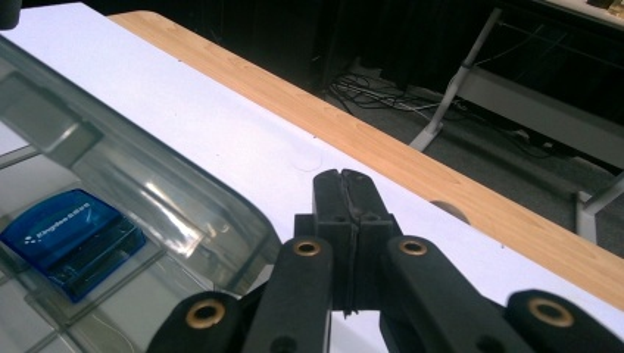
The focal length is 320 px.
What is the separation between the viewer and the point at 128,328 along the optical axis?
0.573ft

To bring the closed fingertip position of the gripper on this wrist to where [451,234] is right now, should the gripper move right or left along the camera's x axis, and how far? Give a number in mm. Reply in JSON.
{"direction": "right", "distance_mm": 111}

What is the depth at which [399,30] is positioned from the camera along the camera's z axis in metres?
1.80

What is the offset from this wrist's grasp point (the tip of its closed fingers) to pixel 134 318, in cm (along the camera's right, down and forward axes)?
(-10.8, 7.4, 6.7)

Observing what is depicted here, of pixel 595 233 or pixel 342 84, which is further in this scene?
pixel 342 84

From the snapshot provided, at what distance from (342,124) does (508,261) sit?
22.7 centimetres

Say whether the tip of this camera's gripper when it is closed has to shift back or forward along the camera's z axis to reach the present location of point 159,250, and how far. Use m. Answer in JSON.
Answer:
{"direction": "forward", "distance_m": 0.096}

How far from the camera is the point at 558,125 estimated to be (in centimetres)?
134.8

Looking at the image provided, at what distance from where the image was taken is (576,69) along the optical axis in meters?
1.45

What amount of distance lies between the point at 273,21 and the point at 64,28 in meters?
1.10

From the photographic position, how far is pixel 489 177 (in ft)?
4.85

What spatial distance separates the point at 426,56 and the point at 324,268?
202.0 cm

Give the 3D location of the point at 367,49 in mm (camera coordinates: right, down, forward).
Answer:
(341, -777, 1948)

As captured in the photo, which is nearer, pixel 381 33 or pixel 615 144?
pixel 615 144

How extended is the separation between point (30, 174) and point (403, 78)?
6.426ft

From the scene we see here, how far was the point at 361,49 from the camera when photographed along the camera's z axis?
6.419ft

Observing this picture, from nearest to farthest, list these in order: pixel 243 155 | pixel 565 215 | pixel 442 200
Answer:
pixel 243 155
pixel 442 200
pixel 565 215

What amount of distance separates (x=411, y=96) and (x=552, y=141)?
30.69 inches

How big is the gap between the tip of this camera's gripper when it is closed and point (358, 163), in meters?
0.21

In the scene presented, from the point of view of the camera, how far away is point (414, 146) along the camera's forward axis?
1503 millimetres

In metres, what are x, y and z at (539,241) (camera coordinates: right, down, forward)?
(0.226, 0.065, 0.314)

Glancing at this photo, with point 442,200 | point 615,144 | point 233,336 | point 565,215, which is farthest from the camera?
point 565,215

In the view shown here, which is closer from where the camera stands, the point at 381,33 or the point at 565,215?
the point at 565,215

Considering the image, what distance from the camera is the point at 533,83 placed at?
1.54 meters

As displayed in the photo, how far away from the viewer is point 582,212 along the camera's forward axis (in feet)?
4.49

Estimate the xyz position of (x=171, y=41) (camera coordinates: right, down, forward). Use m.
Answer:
(-0.201, -0.194, 0.458)

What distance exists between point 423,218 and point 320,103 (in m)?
0.21
